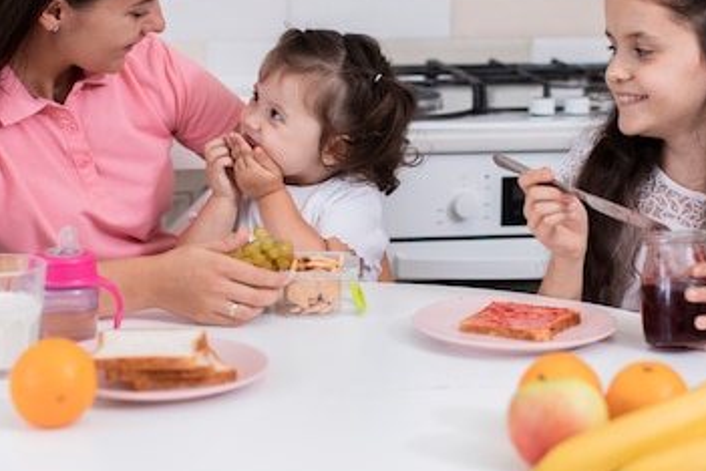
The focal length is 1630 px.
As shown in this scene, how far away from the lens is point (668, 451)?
1256mm

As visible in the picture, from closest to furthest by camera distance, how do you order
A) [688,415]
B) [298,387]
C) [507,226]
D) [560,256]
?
[688,415] → [298,387] → [560,256] → [507,226]

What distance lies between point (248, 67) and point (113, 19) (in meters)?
1.04

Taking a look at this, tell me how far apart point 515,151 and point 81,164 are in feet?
2.59

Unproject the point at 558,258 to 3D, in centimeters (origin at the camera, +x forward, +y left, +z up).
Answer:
(197, -25, -3)

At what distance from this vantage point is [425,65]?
305 cm

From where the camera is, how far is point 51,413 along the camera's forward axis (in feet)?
4.61

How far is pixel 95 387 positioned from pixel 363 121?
0.96 meters

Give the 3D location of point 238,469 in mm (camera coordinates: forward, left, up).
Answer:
(1326, 92, -189)

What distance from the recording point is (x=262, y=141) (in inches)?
89.8

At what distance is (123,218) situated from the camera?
2213 millimetres

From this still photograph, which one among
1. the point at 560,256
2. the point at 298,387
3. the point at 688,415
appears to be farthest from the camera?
the point at 560,256

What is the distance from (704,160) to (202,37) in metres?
1.25

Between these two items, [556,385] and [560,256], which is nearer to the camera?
[556,385]

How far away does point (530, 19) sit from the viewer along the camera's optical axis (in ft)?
10.4

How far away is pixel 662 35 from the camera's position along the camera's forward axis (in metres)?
1.99

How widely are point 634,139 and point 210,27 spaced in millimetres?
1136

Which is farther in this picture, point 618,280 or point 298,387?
point 618,280

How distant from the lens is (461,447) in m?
1.39

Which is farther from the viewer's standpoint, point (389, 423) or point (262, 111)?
point (262, 111)

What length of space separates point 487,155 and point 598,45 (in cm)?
66

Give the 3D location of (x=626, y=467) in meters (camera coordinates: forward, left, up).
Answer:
(1.25, -0.21, -0.18)

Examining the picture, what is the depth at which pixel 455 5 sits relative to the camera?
10.3ft
